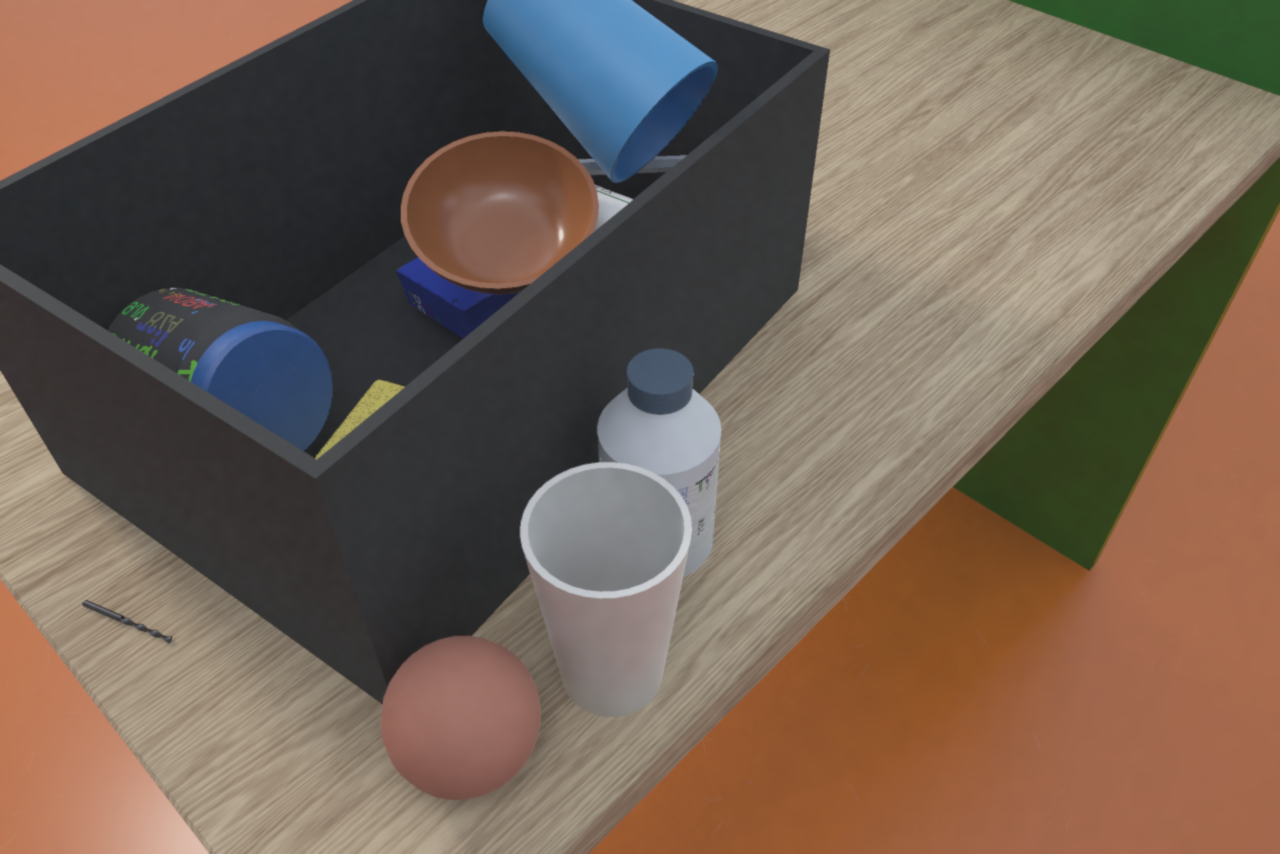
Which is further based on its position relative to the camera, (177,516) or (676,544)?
(177,516)

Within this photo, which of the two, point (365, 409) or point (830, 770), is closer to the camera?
point (365, 409)

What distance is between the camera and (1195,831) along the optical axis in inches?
43.26

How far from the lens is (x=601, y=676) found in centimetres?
46.4

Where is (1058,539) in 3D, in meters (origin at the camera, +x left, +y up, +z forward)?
(-0.522, -0.140, 1.332)

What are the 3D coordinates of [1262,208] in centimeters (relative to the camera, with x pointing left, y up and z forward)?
(-54.8, 19.3, 94.0)

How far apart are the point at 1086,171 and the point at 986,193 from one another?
87 mm

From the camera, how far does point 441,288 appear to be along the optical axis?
25.50 inches

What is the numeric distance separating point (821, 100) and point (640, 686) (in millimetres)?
345

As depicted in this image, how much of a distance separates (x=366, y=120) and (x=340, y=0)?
1.961 metres

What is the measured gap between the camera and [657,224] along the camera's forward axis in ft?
1.663

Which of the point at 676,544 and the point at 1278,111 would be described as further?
the point at 1278,111

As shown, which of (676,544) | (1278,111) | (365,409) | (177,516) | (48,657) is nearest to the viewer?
(676,544)

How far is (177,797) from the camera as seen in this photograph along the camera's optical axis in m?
0.472

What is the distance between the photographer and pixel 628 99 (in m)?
0.528

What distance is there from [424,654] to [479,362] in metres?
0.126

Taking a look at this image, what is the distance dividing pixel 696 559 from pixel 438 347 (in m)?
0.230

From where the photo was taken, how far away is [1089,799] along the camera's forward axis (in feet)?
3.683

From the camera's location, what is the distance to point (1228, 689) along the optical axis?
1211 mm

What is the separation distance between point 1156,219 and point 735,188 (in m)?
0.379

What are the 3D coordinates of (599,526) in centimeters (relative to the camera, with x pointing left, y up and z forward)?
(1.8, -4.5, 47.8)

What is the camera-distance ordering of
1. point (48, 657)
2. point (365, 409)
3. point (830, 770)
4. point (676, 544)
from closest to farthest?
point (676, 544)
point (365, 409)
point (830, 770)
point (48, 657)

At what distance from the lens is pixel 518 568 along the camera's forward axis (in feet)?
1.771
